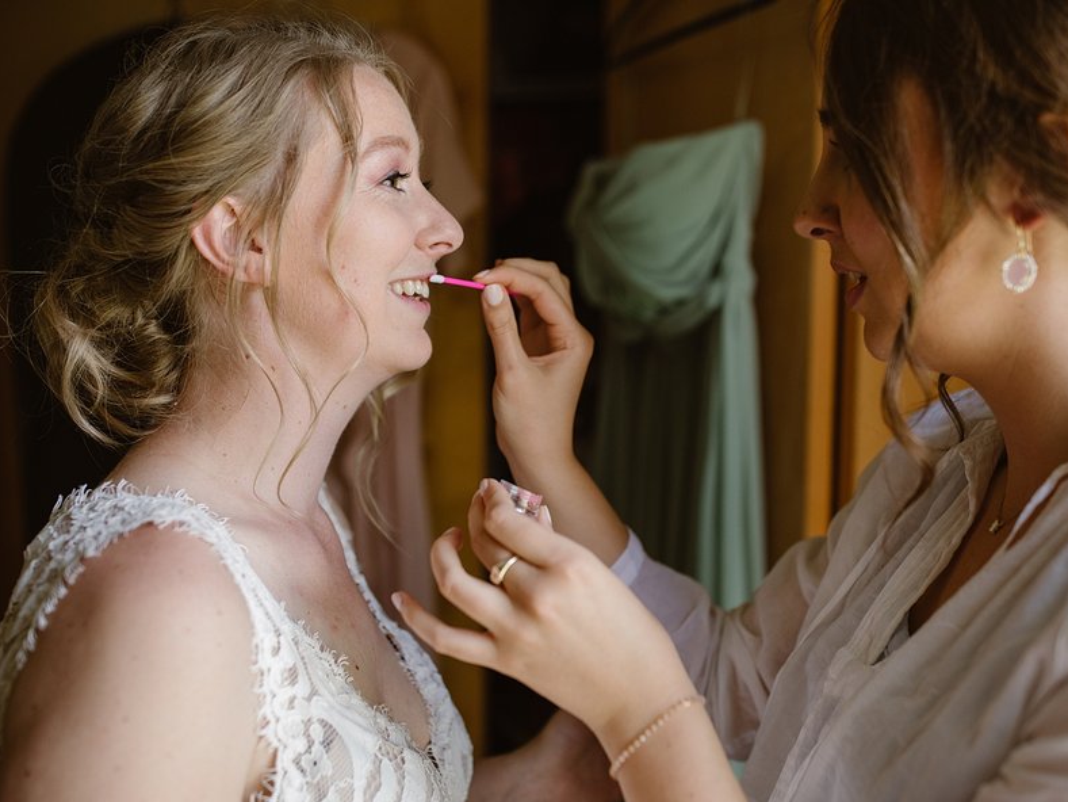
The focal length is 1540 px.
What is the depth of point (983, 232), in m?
0.814
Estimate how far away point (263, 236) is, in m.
0.930
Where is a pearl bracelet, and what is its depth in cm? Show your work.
Position in the image: (650, 732)
Edges: (609, 770), (696, 695)
Size in the image = √((696 - 609)² + (770 - 695)²) = 115 px
Physical size ≈ 5.7 cm
Distance from the camera = focal length × physical size / size in the image = 1540 × 5.7 / 115 = 76.3 cm
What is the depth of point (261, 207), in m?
0.928
